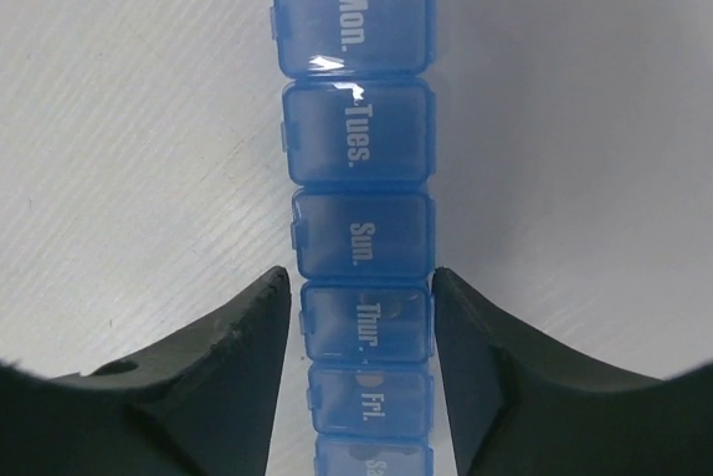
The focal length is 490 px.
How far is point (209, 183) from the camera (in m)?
0.160
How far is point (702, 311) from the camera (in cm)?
15.6
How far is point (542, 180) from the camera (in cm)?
14.8
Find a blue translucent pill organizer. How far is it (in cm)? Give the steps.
Position in the image: (354, 469)
Endpoints: (314, 466), (432, 474)
Apparent size = √((432 - 314)² + (474 - 466)²) = 118 px
True size ≈ 4.0 cm
Depth = focal length × true size / apparent size = 490 × 4.0 / 118 = 16.6 cm
